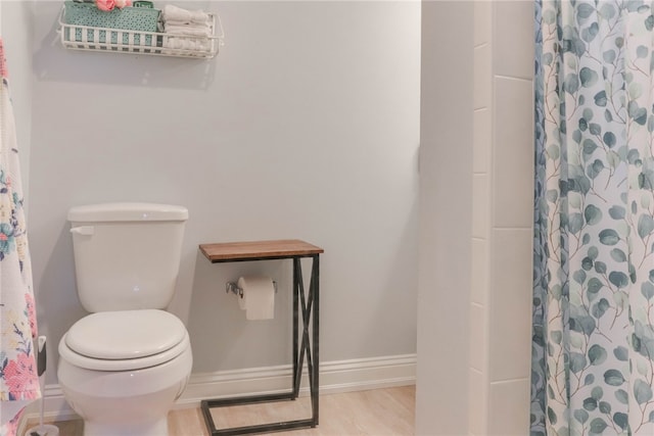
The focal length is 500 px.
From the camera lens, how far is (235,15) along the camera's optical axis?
2379 millimetres

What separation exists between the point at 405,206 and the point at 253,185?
824 millimetres

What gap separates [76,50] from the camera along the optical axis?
2164mm

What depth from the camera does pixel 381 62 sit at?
2627mm

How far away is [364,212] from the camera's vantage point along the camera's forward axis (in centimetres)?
262

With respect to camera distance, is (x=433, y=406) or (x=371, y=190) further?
(x=371, y=190)

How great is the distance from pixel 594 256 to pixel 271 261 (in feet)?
5.81

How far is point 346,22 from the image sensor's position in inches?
101

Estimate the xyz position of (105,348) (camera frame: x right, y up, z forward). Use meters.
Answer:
(-0.70, -0.42, 1.60)

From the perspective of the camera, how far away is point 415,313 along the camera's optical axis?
274 centimetres

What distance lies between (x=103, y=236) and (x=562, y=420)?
178 centimetres

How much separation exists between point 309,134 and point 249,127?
30 centimetres

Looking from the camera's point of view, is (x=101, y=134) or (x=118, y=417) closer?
(x=118, y=417)

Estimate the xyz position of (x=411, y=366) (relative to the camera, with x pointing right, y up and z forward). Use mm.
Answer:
(458, -806, 2725)

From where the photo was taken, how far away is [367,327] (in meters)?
2.66

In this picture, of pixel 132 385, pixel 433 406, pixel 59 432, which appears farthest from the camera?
pixel 59 432

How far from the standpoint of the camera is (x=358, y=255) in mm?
2621

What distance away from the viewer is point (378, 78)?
2.62 m

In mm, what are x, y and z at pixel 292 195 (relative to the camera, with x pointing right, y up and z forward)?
(-171, 112, 2502)

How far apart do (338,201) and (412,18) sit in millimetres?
1055

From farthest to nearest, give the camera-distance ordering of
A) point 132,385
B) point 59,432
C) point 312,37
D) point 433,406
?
point 312,37 → point 59,432 → point 132,385 → point 433,406

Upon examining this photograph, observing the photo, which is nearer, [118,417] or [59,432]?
[118,417]

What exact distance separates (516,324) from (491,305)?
70 mm
